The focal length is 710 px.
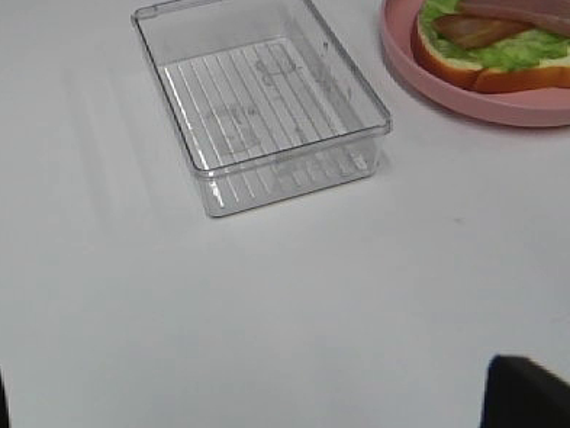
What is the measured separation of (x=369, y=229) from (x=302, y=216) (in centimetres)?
4.4

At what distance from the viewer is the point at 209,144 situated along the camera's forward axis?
518mm

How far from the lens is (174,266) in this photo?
0.444 meters

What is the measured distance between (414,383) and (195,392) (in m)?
0.119

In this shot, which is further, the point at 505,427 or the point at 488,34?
the point at 488,34

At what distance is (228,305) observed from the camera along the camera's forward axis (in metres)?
0.425

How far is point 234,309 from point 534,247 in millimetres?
191

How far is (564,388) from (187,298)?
336mm

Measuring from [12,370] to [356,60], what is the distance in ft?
1.158

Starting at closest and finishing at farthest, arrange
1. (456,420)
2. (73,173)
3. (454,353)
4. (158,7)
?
(456,420) < (454,353) < (73,173) < (158,7)

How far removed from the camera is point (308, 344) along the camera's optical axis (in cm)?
40.8

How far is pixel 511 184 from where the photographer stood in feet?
1.613

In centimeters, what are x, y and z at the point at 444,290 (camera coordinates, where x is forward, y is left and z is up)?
(43.4, -9.5, -4.6)

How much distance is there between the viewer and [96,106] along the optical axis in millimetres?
545

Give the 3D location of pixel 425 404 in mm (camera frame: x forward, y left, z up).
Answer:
(385, -74, -101)

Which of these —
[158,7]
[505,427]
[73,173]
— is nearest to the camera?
[505,427]

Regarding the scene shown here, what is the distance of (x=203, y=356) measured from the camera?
402mm

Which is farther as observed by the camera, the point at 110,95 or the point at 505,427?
the point at 110,95

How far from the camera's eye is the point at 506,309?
42.6 centimetres

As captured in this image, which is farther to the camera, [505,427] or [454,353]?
[454,353]

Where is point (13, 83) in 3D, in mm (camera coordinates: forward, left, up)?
(563, 216, 104)

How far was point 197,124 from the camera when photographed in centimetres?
53.2

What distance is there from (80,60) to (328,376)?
0.345m
